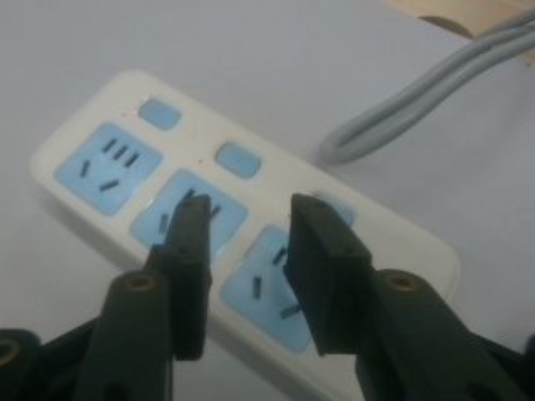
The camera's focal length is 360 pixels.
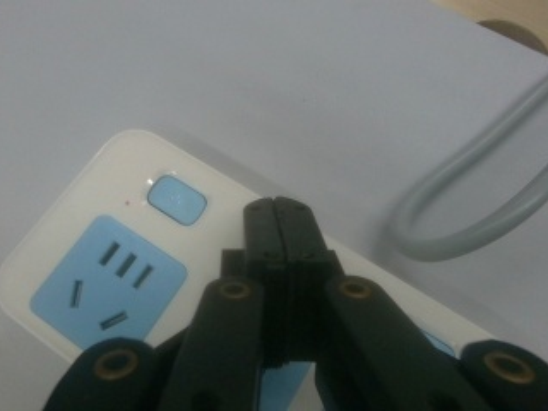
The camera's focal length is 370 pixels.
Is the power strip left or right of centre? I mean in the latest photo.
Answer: left
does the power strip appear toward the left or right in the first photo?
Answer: left
